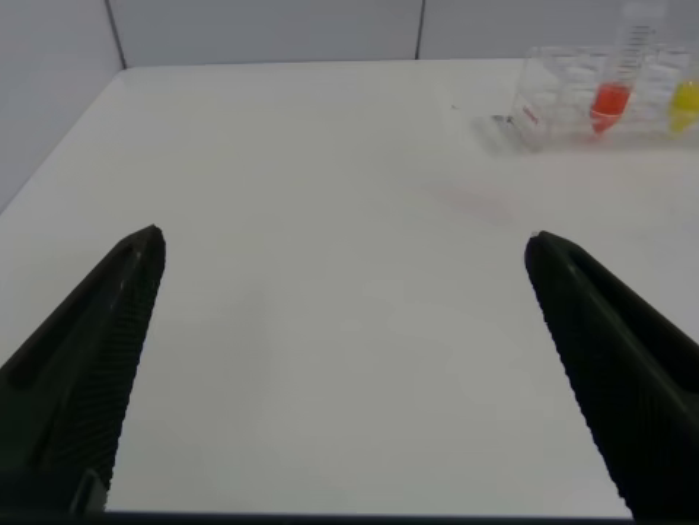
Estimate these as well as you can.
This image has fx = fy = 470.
Given the point at x=174, y=327 and the point at x=74, y=359, return the one farther from the camera.
=> The point at x=174, y=327.
Need the farther of the point at x=281, y=403 and the point at x=399, y=40 from the camera.
=> The point at x=399, y=40.
The point at x=174, y=327 and the point at x=399, y=40: distance?
=> 499 mm.
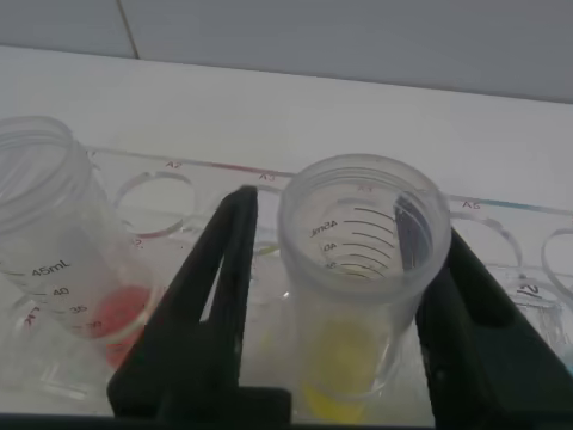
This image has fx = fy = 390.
Given the point at x=460, y=67 and the point at x=496, y=398, return the one farther from the camera.
=> The point at x=460, y=67.
Need the farther of the point at x=267, y=53 and the point at x=112, y=300 from the camera.
=> The point at x=267, y=53.
The point at x=496, y=398 and the point at x=103, y=289: distance?
=> 89 mm.
